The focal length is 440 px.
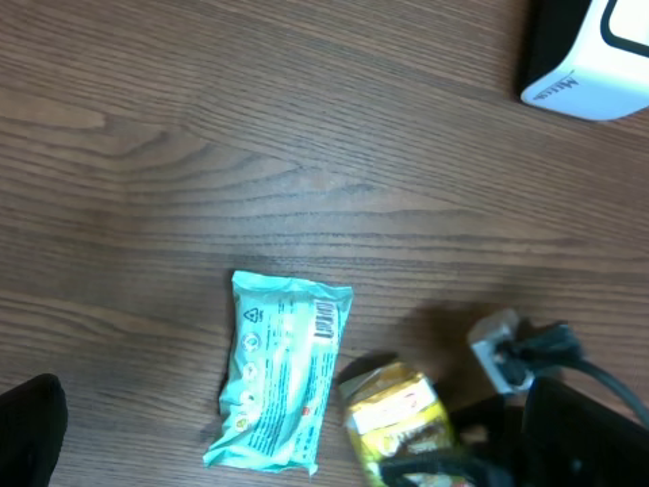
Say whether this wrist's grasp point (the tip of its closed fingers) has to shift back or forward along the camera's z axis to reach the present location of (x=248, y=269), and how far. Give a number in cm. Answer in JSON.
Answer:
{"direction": "forward", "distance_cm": 20.5}

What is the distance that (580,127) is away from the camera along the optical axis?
36.7 centimetres

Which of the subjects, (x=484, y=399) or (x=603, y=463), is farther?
(x=484, y=399)

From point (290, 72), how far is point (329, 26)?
0.145ft

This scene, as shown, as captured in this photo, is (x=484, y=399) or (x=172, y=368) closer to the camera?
(x=172, y=368)

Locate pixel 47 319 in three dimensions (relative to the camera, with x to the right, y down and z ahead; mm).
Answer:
(-177, 49, 266)

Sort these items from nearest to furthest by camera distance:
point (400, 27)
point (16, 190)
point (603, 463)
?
point (603, 463)
point (16, 190)
point (400, 27)

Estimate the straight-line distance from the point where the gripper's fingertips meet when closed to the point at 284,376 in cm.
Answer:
19.7

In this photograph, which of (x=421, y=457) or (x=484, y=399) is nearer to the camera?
(x=421, y=457)

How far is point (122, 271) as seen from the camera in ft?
0.911

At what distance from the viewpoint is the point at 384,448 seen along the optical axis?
291 mm

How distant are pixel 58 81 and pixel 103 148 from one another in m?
0.049

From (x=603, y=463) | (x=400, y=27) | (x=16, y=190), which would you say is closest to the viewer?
(x=603, y=463)

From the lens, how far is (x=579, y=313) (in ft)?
1.222

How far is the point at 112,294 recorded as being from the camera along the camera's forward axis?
0.276 m

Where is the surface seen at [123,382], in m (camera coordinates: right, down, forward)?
(-0.133, 0.092, 0.280)

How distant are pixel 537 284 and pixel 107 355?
1.065 ft

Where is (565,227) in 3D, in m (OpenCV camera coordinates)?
(0.192, -0.012, 0.366)

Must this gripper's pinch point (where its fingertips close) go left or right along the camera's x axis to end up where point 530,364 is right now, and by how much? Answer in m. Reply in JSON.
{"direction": "right", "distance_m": 0.121}

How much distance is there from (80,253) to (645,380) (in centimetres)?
46.0

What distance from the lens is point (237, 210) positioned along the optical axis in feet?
0.972

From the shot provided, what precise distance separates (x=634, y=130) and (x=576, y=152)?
0.059m

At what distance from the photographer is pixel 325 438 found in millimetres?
318

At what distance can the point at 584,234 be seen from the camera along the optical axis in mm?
371

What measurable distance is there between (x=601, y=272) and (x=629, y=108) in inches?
5.07

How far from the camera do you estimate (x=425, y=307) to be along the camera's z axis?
13.22 inches

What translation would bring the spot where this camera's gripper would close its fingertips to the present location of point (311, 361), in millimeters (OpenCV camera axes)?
(0, 43, 191)
